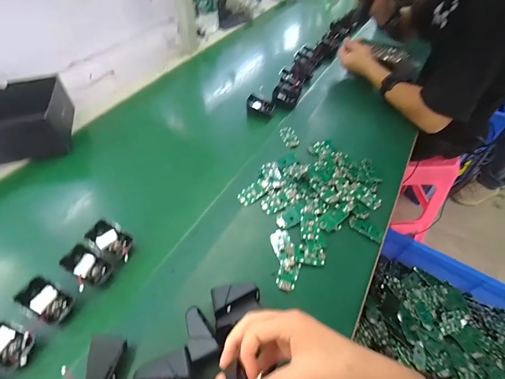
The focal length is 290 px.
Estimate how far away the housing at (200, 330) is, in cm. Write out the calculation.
Opposite edges: (188, 308), (207, 357)
Actual size ≈ 6.6 cm
Size in pixels = sqrt((207 - 188)^2 + (357 - 308)^2) = 53 px
Depth = focal length * actual size / size in pixels = 290 * 6.6 / 53 = 36.1 cm
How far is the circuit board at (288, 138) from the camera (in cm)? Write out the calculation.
Opposite edges: (284, 127), (295, 147)
Actual size ≈ 5.4 cm
Size in pixels = sqrt((295 - 284)^2 + (147 - 127)^2) = 23 px
Depth = focal length * actual size / size in pixels = 290 * 5.4 / 23 = 68.1 cm
